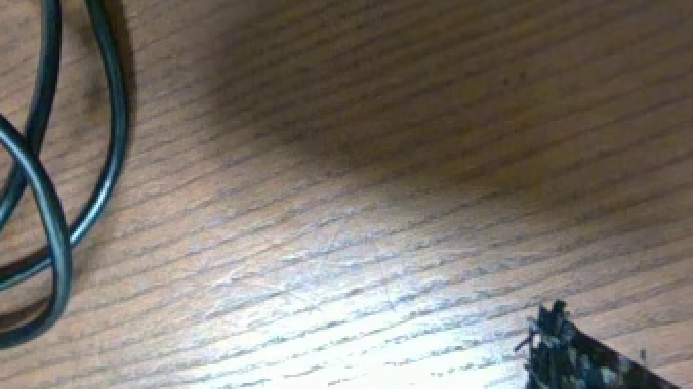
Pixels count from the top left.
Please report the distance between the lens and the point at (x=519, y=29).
5.9 in
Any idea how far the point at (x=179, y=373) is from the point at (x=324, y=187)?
2.4 in
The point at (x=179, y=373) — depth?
6.6 in
